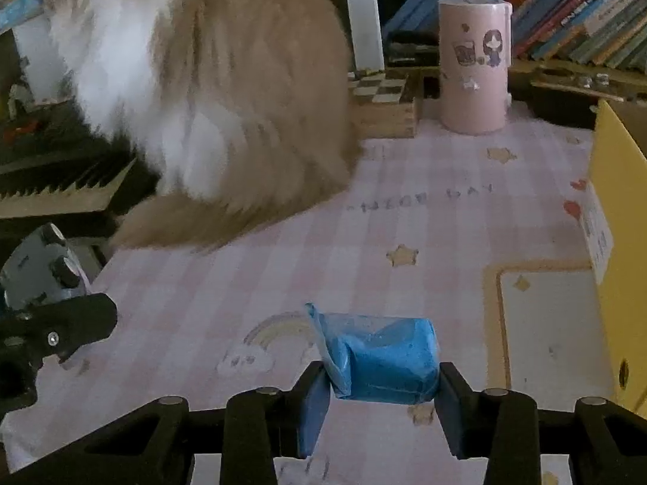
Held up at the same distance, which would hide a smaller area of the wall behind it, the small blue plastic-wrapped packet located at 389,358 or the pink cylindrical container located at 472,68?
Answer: The small blue plastic-wrapped packet.
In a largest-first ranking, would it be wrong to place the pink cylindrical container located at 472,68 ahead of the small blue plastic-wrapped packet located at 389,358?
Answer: No.
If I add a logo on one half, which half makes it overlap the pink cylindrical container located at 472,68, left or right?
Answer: Right.
